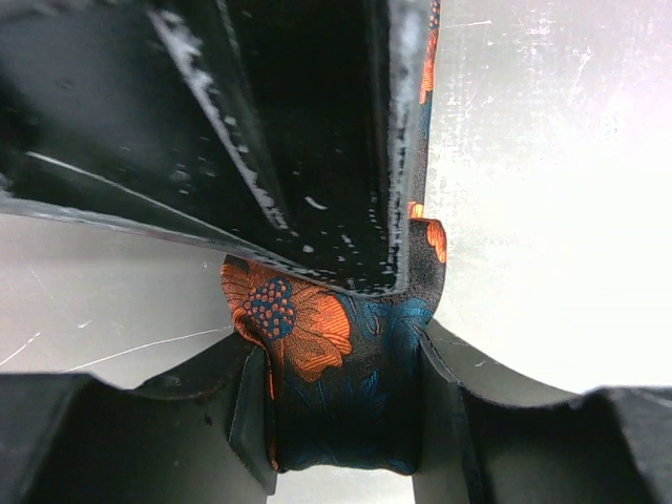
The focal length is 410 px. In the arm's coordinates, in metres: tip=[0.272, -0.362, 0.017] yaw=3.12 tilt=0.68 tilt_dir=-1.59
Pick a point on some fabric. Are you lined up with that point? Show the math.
Fabric: at (343, 387)
Where the gripper would land if lowered straight down: (344, 305)
Offset right in the image ≈ 0.001 m
Offset up in the image ≈ 0.000 m
Image right, in the arm's axes = (cos(yaw), sin(yaw)) = (cos(3.12), sin(3.12)) = (-1.000, 0.022)
Image up, in the arm's axes = (-sin(yaw), cos(yaw)) = (-0.022, -1.000)
Move = offset right × image right + offset up × image up = 0.001 × (-1.000, 0.022) + 0.000 × (-0.022, -1.000) = (-0.001, 0.000) m
New position = tip + move = (0.272, -0.362) + (-0.001, 0.000) = (0.271, -0.362) m
Distance to move = √((-0.001)² + 0.000²) = 0.001 m
Lined up (within 0.02 m)? 0.001 < 0.02, so yes
